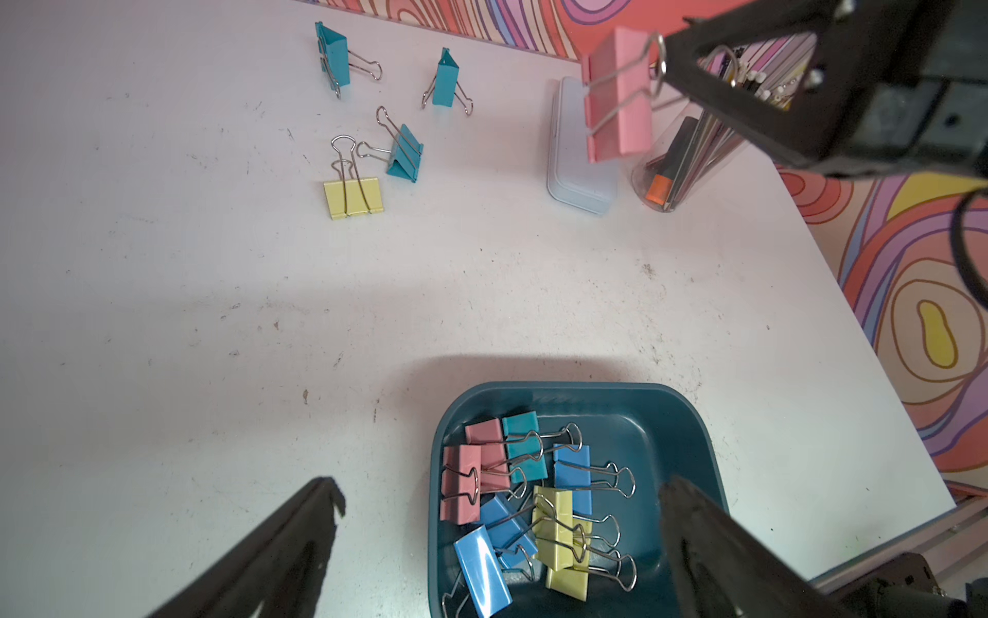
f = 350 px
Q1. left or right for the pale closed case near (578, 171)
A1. right

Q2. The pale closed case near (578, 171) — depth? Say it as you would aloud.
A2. seventeen inches

